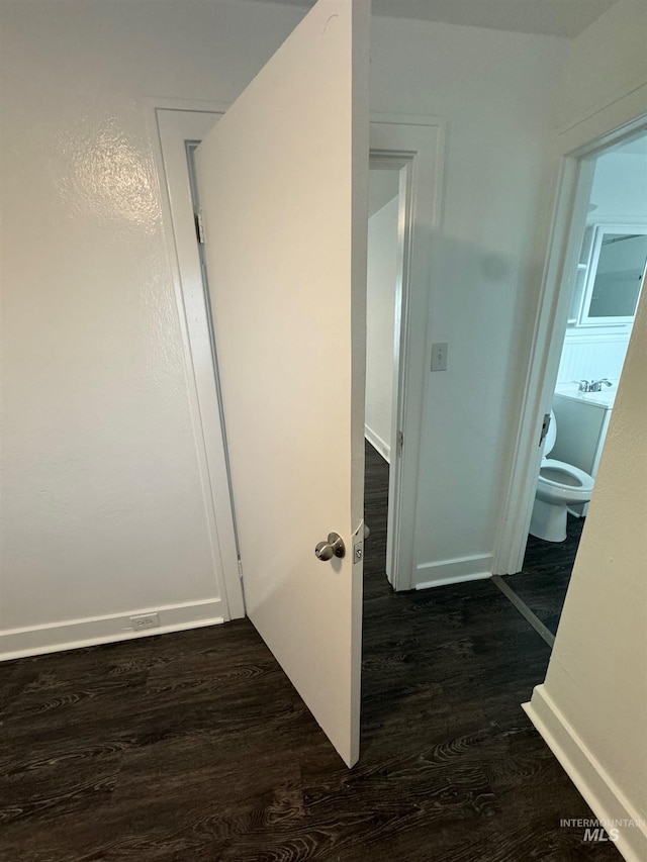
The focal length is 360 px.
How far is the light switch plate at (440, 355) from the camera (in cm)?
153.6
